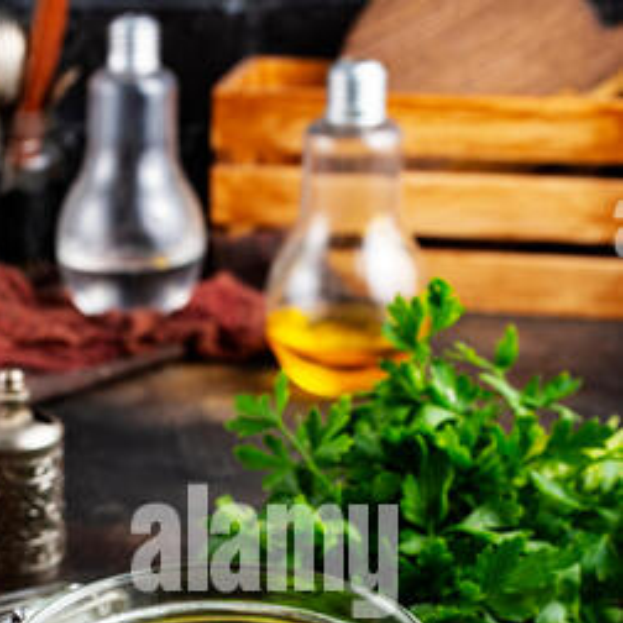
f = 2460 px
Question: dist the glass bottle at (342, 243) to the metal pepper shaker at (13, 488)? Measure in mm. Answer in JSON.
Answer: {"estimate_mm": 275}

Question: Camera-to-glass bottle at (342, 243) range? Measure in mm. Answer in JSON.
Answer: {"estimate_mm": 1124}

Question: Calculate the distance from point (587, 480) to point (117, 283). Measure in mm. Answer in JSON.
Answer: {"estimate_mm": 487}

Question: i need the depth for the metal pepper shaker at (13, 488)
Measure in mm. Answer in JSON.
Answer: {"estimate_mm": 912}

